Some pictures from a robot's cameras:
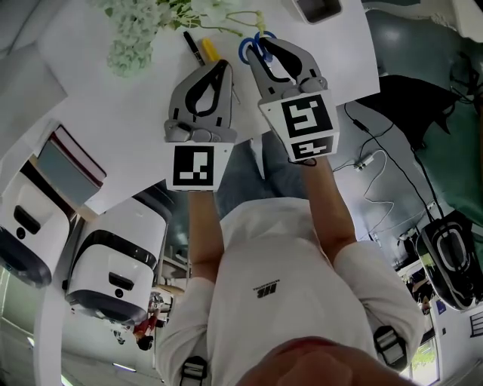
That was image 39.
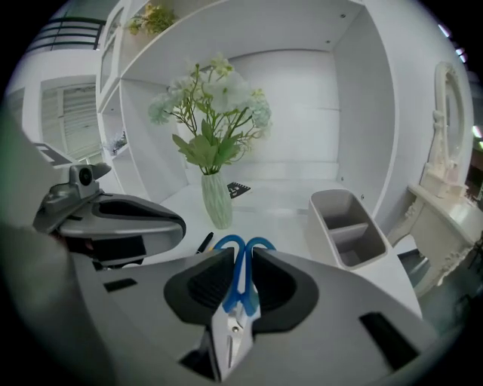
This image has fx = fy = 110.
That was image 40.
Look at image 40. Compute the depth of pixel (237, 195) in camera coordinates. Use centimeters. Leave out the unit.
34.0
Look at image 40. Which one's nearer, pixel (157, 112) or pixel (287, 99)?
pixel (157, 112)
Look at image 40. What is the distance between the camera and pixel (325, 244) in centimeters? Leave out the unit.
11.9
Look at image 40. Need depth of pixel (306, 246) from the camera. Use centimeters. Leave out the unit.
18.2
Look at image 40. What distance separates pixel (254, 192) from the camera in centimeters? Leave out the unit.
36.5
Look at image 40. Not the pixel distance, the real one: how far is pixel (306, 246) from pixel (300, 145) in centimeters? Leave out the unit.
35.0
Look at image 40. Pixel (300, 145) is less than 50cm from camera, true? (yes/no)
yes
